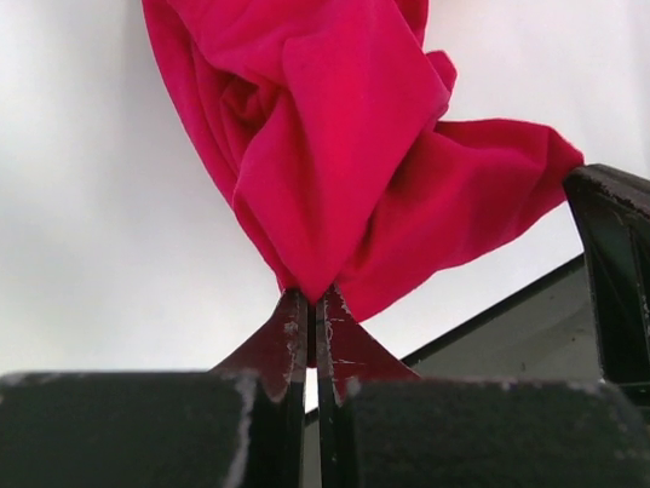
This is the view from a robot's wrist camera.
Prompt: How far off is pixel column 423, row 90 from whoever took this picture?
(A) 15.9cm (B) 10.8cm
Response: (A)

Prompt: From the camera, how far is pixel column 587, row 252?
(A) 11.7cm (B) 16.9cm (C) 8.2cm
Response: (B)

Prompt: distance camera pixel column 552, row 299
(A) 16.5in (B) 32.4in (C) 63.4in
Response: (A)

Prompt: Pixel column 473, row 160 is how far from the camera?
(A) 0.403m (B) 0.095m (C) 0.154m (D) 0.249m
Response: (C)

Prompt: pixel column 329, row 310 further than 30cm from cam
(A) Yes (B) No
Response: (B)

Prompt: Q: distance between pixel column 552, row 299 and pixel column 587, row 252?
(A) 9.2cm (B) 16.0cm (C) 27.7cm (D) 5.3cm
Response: (C)

